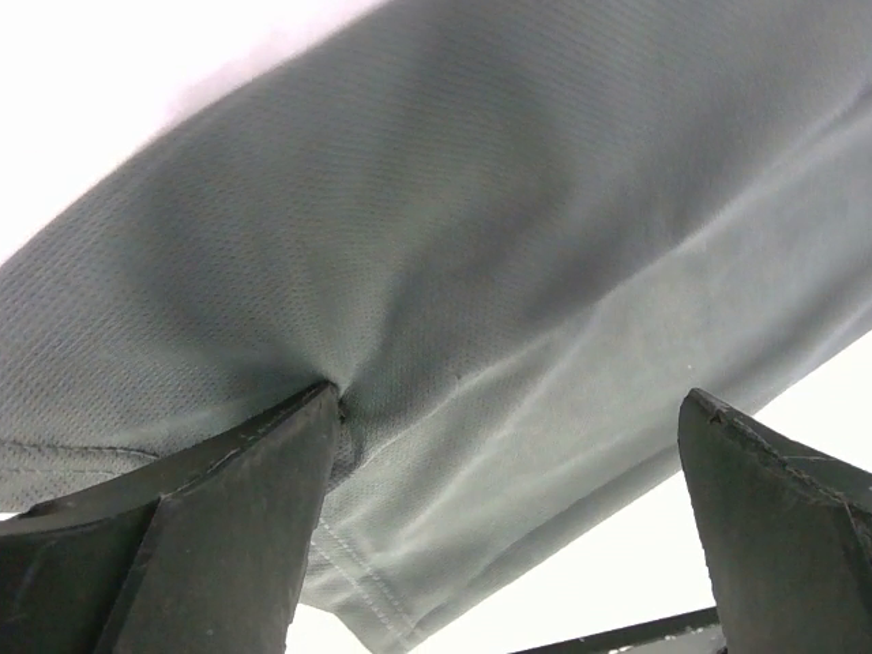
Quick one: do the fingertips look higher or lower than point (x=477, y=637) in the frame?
higher
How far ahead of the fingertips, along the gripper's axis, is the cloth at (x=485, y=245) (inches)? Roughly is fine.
1
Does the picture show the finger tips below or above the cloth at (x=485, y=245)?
below
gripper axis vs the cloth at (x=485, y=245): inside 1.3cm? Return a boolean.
false
